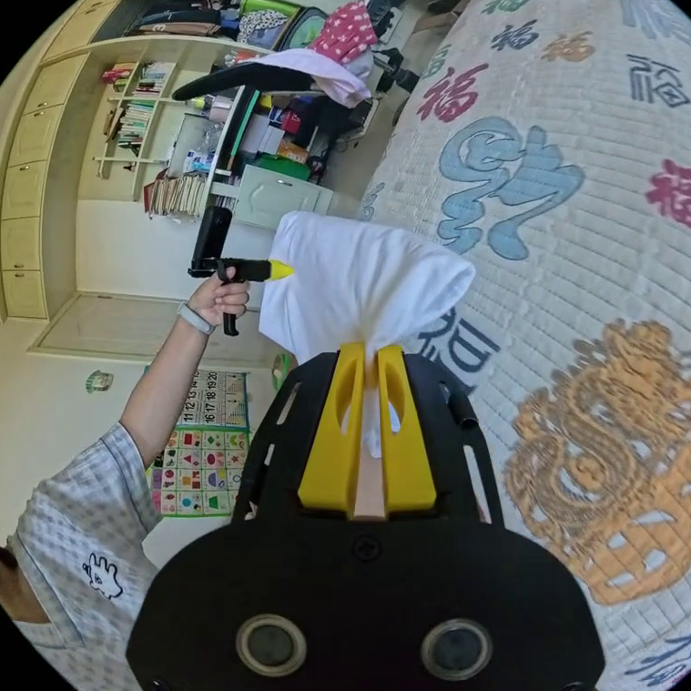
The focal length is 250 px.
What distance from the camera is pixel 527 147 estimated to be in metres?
0.137

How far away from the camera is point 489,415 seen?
164 mm

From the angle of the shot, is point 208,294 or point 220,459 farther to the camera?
point 220,459

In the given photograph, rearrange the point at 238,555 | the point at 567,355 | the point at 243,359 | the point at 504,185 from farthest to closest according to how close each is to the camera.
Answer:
the point at 243,359, the point at 504,185, the point at 567,355, the point at 238,555

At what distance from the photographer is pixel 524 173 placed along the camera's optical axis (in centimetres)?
14.5

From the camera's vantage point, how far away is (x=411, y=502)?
0.183 ft

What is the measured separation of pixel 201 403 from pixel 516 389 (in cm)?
158.4

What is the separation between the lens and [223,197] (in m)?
1.473

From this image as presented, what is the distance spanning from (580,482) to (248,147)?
2.101m

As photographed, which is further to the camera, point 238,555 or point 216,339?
point 216,339

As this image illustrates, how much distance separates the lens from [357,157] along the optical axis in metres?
1.426

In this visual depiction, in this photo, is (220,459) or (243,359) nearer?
(220,459)

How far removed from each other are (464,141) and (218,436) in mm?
1471

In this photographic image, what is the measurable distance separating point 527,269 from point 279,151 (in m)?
1.980

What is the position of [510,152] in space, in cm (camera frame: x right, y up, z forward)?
(13.6, 16.8, 15.2)

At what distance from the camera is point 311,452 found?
70 mm

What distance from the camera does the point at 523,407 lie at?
14.3 centimetres

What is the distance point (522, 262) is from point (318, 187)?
178.7 cm

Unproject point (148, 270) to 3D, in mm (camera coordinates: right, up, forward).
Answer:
(-1715, 641, 1808)

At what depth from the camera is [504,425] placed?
5.99 inches

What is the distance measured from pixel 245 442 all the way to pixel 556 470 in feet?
4.591

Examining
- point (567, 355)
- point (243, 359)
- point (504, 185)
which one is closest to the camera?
point (567, 355)

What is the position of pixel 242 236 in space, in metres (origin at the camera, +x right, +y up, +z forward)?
(-0.887, 0.921, 1.983)
